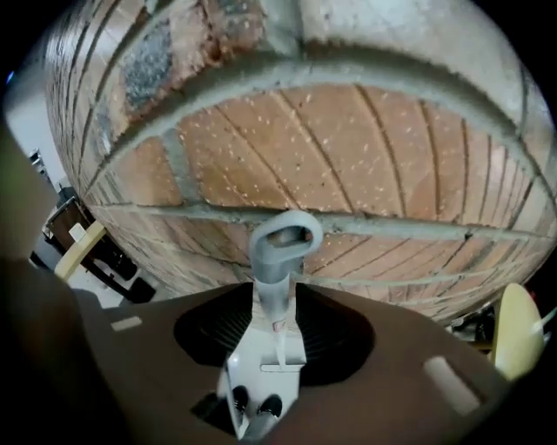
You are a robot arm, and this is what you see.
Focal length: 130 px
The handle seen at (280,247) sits 0.07 m from the camera.
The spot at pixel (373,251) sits 0.06 m from the camera.
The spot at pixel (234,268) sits 0.12 m from the camera.
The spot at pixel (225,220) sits 0.08 m from the camera.
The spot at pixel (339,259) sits 0.07 m from the camera.
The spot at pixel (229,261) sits 0.11 m from the camera.
